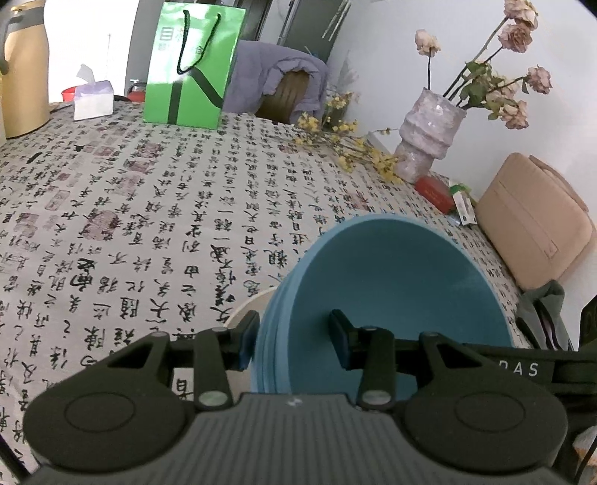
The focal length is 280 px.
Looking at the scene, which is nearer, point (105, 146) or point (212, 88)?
point (105, 146)

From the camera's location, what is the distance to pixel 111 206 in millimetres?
316

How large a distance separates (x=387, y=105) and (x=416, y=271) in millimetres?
1685

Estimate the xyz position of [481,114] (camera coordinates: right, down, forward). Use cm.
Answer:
(71.2, -51.5, 80.5)

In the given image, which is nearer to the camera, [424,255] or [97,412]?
[97,412]

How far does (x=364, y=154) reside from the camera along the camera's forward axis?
2.185 ft

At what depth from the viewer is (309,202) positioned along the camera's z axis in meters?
0.464

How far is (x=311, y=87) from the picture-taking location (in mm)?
1115

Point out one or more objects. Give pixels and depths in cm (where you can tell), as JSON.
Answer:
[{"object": "patterned bench", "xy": [149, 194], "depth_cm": 35.8}, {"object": "white bowl", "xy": [248, 308]}, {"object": "blue bowl", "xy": [392, 276], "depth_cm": 17.8}]

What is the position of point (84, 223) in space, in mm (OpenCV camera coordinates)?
(-270, -32, 281)

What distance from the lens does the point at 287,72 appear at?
1.092 meters

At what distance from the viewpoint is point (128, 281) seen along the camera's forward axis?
0.254 metres

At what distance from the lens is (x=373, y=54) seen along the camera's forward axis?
5.554 ft

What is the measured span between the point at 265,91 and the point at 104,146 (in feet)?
2.955

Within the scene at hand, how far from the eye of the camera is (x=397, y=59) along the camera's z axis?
4.636ft

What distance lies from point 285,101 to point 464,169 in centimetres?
82.6

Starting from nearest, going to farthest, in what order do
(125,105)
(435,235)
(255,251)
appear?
(435,235)
(255,251)
(125,105)

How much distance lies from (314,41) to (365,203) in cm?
300.2
